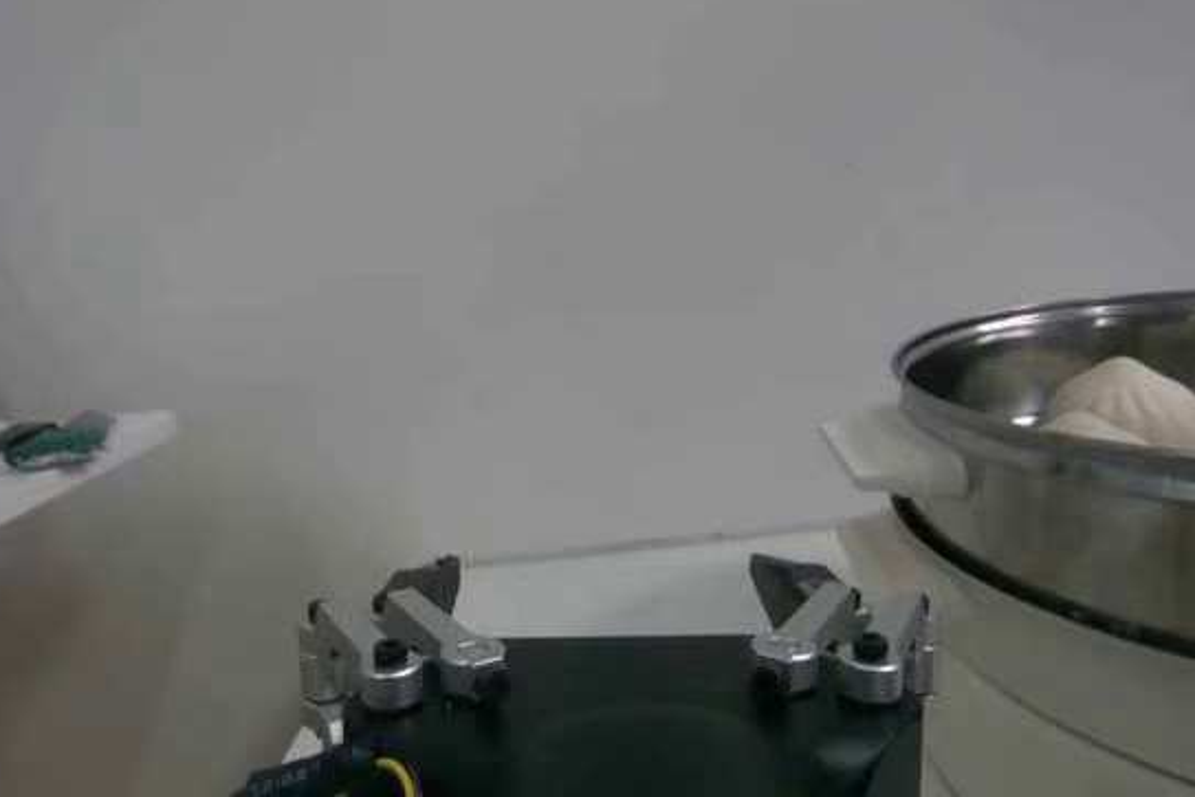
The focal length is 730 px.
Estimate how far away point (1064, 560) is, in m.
0.265
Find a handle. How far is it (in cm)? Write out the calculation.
Location: (894, 459)
Opposite edges: (835, 452), (956, 452)
Apparent span = 956 - 835 = 121 px
True span ≈ 5.2 cm
Depth = focal length · true span / apparent span = 730 · 5.2 / 121 = 31.4 cm
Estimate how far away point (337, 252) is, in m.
0.630
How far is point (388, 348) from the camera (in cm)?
65.2
